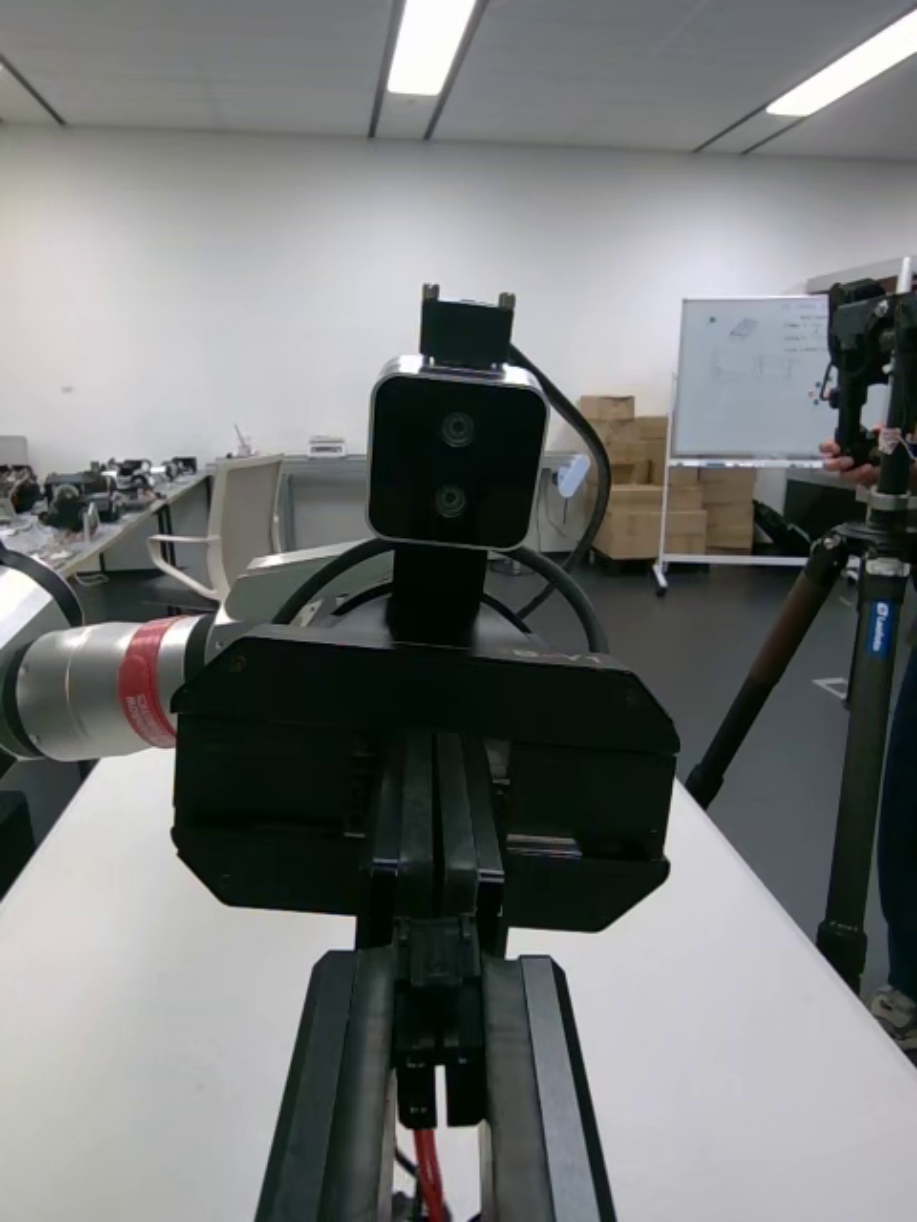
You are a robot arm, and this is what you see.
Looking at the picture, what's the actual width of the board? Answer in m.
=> 0.82 meters
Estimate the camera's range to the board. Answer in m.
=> 4.31 meters
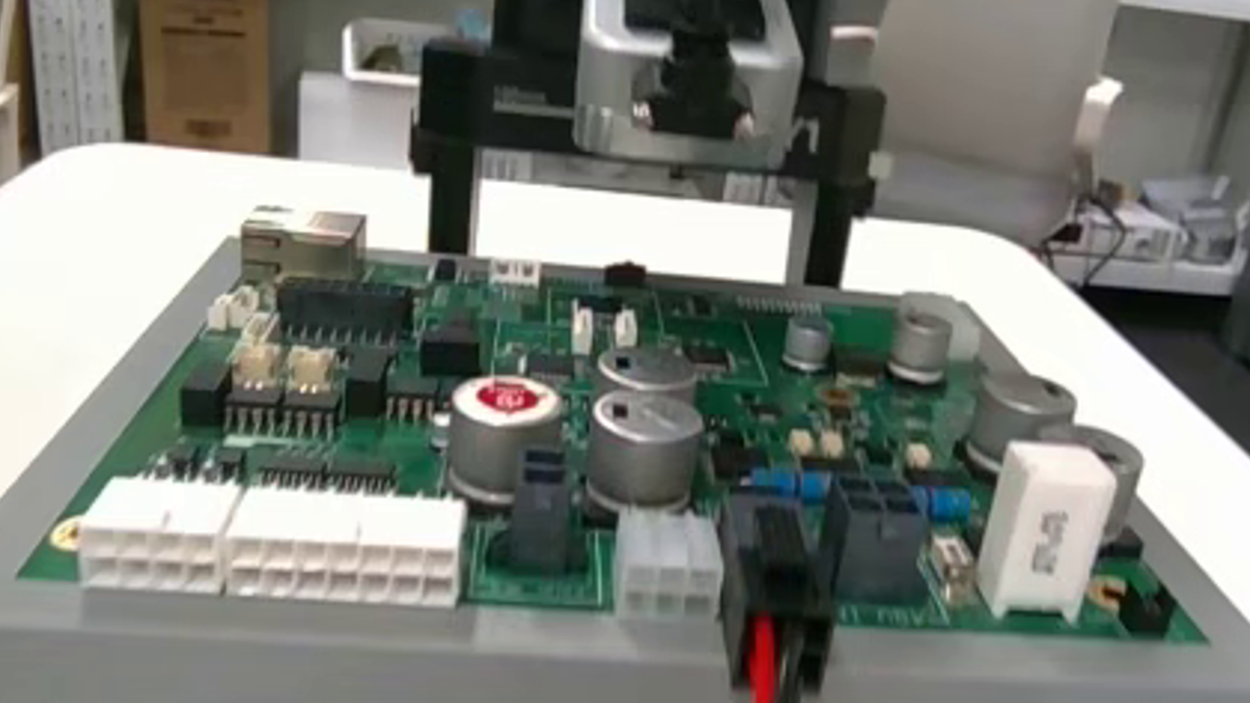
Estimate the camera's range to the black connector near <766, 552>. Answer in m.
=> 0.16 meters
